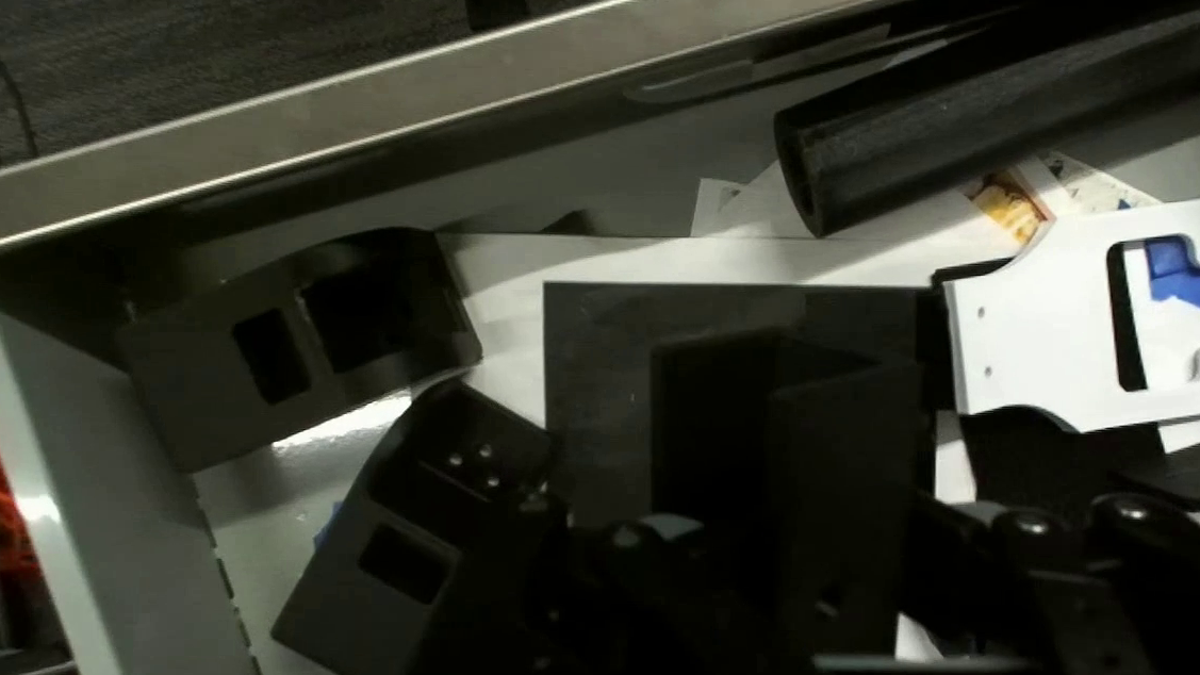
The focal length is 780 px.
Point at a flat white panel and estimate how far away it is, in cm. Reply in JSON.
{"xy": [1029, 344], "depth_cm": 24.5}
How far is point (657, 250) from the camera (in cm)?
26.0
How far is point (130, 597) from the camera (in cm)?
23.0
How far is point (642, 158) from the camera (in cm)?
25.9
